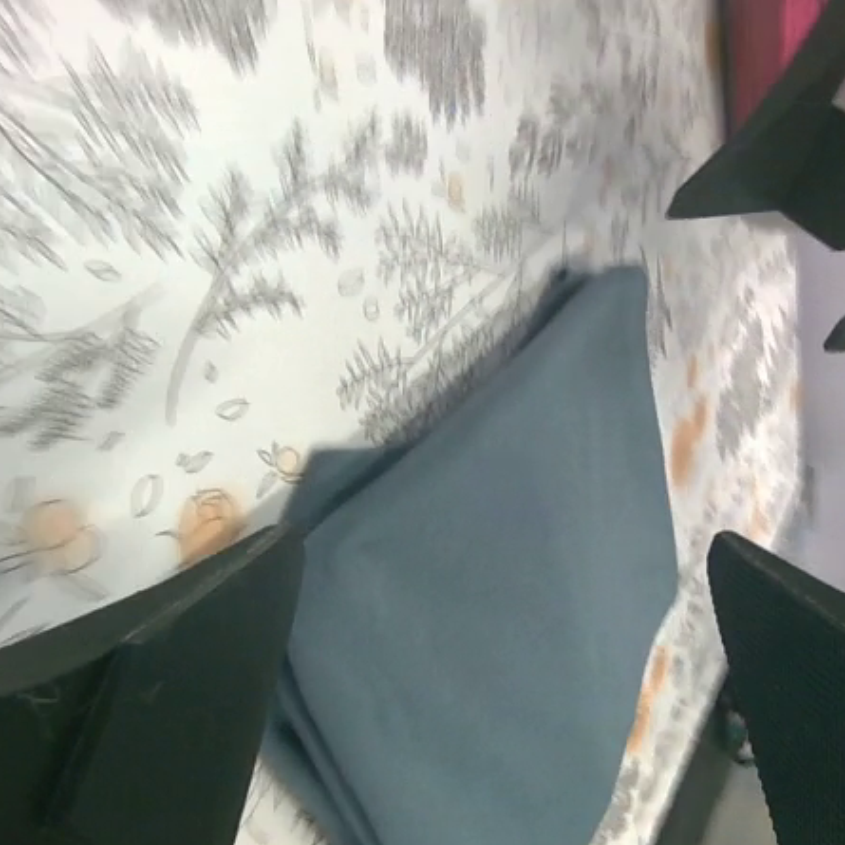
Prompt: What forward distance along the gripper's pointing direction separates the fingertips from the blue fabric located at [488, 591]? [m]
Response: 0.042 m

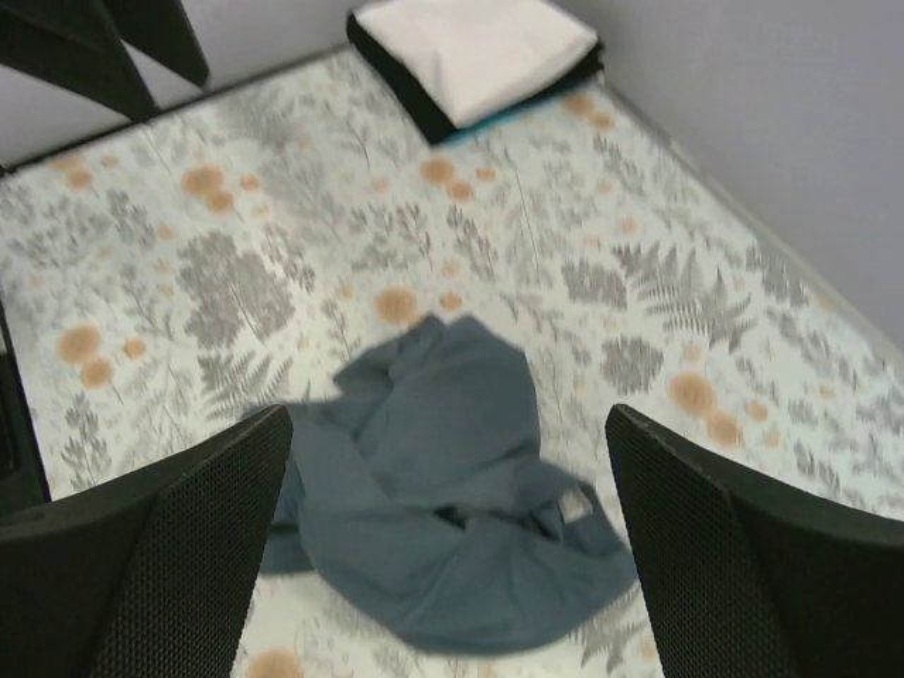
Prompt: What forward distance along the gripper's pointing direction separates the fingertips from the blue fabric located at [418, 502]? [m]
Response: 0.079 m

